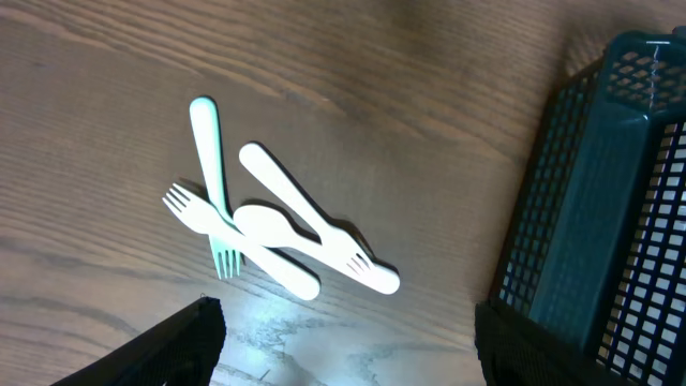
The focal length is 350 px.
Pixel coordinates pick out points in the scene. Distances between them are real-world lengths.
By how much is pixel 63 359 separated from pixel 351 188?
11.96 inches

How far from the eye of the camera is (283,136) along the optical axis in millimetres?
317

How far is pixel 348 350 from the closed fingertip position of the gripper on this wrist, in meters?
0.253

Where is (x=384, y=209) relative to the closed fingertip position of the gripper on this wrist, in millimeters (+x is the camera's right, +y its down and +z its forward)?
(36, -19, 227)

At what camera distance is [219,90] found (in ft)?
1.030

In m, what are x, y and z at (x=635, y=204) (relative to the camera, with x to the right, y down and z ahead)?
(0.267, 0.010, 0.318)

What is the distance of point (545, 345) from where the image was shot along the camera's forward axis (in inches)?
2.64

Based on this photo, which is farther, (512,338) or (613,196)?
(613,196)

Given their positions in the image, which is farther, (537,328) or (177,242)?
(177,242)

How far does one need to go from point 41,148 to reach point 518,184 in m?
0.437

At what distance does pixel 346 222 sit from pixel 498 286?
149 mm

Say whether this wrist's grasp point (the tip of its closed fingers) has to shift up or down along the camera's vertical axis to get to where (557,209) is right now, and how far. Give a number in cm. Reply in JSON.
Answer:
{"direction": "up", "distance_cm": 2.2}

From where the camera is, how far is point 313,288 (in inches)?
12.37

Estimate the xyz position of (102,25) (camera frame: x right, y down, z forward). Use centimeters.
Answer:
(-21.8, -15.1, 30.9)

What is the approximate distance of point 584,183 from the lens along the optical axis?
0.322m

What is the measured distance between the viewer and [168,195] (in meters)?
0.307

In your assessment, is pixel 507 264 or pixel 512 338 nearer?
pixel 512 338

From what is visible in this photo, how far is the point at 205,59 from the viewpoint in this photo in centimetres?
31.3

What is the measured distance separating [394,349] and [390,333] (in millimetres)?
15

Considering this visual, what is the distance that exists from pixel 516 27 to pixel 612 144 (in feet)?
0.466

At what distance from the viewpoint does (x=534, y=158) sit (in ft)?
1.037

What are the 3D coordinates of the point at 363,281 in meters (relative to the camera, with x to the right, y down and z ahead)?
(0.016, 0.079, 0.312)

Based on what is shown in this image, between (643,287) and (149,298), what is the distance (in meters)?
0.429

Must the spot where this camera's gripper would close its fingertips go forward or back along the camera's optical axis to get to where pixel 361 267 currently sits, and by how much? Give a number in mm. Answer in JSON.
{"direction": "forward", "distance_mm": 212}

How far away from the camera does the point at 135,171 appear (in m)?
0.312
